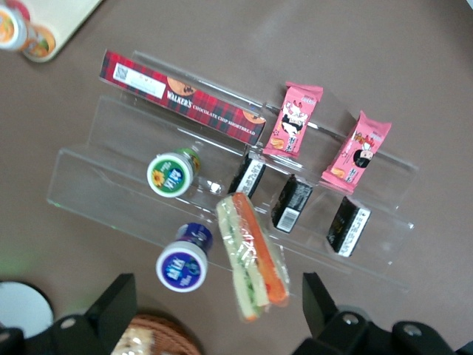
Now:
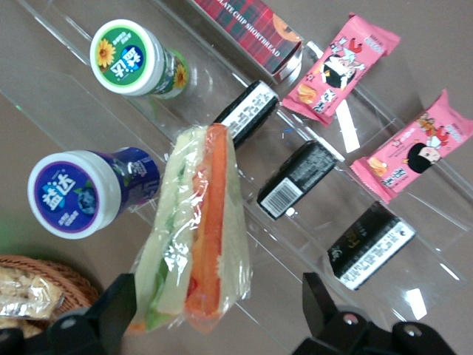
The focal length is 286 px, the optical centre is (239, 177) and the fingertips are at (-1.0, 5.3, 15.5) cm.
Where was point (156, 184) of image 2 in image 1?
[211, 240]
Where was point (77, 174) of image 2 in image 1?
[183, 256]
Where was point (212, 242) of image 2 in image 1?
[267, 262]
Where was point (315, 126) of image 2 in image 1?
[290, 159]
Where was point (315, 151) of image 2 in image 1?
[298, 187]
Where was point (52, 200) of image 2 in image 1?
[174, 274]
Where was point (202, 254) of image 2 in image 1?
[265, 270]
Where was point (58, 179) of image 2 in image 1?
[173, 262]
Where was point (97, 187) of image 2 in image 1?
[196, 259]
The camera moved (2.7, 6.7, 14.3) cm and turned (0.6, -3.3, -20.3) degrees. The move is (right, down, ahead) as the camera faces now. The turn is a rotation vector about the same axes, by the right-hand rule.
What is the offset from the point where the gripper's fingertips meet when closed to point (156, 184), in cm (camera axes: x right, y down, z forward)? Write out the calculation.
Match in image 1: (211, 240)
Lens distortion: small
With the camera's turn undone = (211, 240) rotated by (-0.6, 3.3, 20.3) degrees = (207, 232)
Disparity in x = 207 - 156 = 51 px
Pixels from centre = 207 - 239 = -32 px
Depth = (focal length * move right - pixels from centre * move ahead) / disparity = (286 * 2.7 - (-32) * 14.3) / 51 = (772.2 - (-457.6)) / 51 = 1229.8 / 51 = 24.1 cm
Right of the camera = (x - centre x) * depth / focal length = (156 - 239) * 24.1 / 286 = -7.0 cm
Down from the camera = (y - centre y) * depth / focal length = (184 - 177) * 24.1 / 286 = 0.6 cm
Offset = (right, down, depth) - fingertips = (-7.0, 0.6, 24.1) - (-1.0, 5.3, 15.5) = (-6.0, -4.7, 8.6) cm
Would closing now pinch that exact spot? no
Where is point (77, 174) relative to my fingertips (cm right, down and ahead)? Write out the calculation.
Match in image 1: (183, 256)
Lens distortion: small
With the camera's turn undone = (183, 256) rotated by (-0.6, 3.3, 20.3) degrees = (175, 237)
Disparity in x = 175 - 77 = 98 px
Pixels from centre = 175 - 239 = -64 px
Depth = (focal length * move right - pixels from centre * move ahead) / disparity = (286 * 2.7 - (-64) * 14.3) / 98 = (772.2 - (-915.2)) / 98 = 1687.4 / 98 = 17.2 cm
Right of the camera ≈ -9.9 cm
Down from the camera ≈ -0.2 cm
Offset = (right, down, depth) - fingertips = (-9.9, -0.2, 17.2) - (-1.0, 5.3, 15.5) = (-8.9, -5.5, 1.7) cm
Would closing now pinch that exact spot? no
